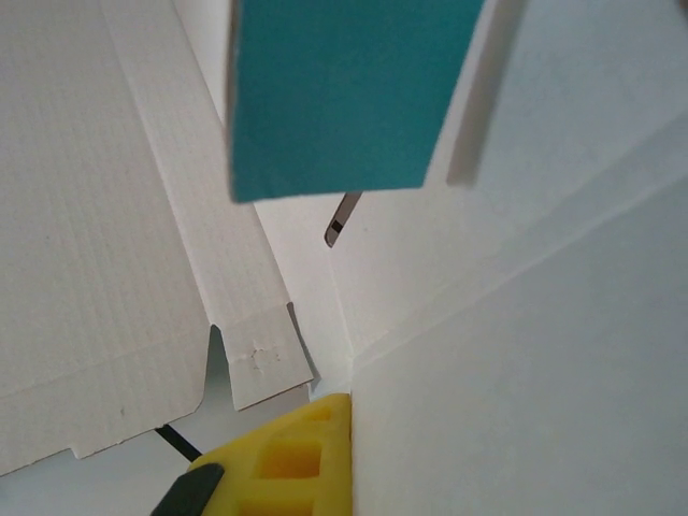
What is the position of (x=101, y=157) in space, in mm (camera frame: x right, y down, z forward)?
(-93, -40, 161)

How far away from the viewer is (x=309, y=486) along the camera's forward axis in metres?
0.059

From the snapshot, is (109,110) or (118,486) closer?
(118,486)

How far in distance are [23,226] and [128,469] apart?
0.090 meters

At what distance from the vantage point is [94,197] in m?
0.155

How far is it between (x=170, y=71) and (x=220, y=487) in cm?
17.1

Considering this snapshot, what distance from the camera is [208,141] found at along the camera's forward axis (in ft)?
0.558

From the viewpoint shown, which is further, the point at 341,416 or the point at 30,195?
the point at 30,195

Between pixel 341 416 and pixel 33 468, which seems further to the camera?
pixel 33 468

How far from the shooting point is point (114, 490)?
13.2 cm

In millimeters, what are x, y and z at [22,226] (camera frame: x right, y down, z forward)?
(-111, -13, 145)

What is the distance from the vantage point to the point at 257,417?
0.497 feet

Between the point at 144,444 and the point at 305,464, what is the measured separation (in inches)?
3.68

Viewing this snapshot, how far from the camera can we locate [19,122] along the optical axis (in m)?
0.157

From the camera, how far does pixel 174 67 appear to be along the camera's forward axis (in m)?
0.177

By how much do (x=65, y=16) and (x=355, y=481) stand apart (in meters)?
0.211

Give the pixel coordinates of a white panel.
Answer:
[516, 355]

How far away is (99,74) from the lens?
0.171 metres
